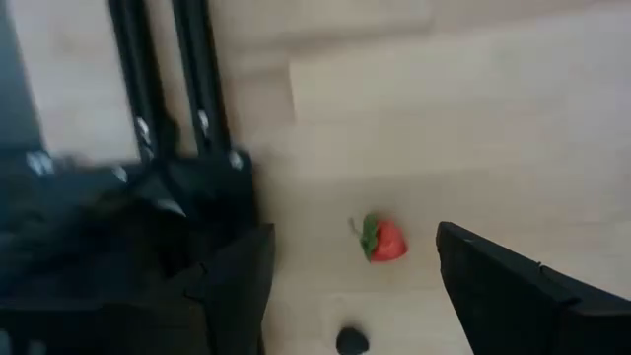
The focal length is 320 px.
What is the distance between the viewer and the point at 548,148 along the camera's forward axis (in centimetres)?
22.0

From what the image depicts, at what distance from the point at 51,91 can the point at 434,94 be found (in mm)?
328

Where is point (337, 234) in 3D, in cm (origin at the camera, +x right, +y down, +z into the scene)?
(1.6, 4.4, 26.3)

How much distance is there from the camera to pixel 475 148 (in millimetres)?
229

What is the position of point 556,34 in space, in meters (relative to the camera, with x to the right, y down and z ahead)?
(0.156, -0.096, 0.206)

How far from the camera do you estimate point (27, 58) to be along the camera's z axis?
28.5 centimetres

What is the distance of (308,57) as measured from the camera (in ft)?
0.789

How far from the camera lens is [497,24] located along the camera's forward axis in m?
0.212

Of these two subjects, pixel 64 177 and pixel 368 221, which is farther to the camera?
pixel 64 177

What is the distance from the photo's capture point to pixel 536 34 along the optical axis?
208 mm

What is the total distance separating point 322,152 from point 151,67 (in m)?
0.154

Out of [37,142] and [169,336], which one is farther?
[37,142]

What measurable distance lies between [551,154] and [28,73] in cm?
44.2

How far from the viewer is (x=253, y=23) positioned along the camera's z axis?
244 mm

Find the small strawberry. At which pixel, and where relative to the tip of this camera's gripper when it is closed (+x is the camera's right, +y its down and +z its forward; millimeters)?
(384, 240), offset (37, 24, 120)

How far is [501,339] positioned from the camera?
0.230 feet

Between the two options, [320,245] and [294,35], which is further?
[320,245]

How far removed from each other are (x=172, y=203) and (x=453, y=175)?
0.694 ft
